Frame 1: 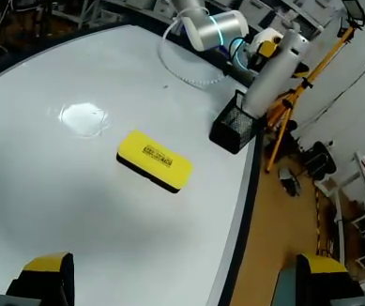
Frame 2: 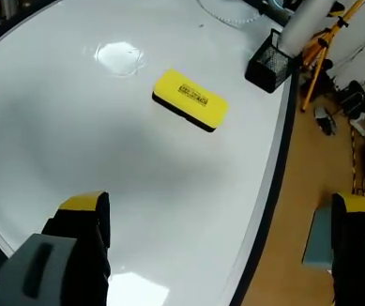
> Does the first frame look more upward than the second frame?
yes
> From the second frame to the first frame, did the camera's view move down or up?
up
